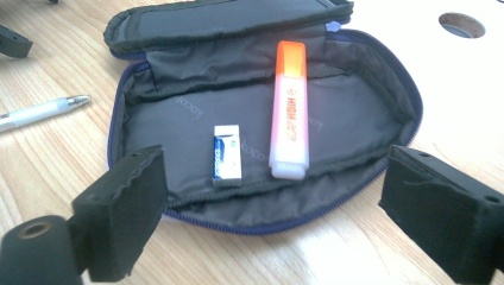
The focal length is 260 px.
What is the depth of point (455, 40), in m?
0.275
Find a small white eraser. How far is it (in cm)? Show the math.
Position in the image: (227, 151)
Edges: (214, 154), (240, 154)
Span in pixels = 240 − 214 = 26 px
True span ≈ 1.7 cm
Depth = focal length × true span ÷ span in pixels = 260 × 1.7 ÷ 26 = 17.0 cm
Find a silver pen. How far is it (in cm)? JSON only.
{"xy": [42, 111], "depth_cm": 19.5}
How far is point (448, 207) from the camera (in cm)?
6.8
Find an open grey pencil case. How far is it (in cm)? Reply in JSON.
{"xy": [196, 71], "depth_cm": 21.6}
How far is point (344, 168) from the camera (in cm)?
17.2
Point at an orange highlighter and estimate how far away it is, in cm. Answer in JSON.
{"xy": [290, 113], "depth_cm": 18.0}
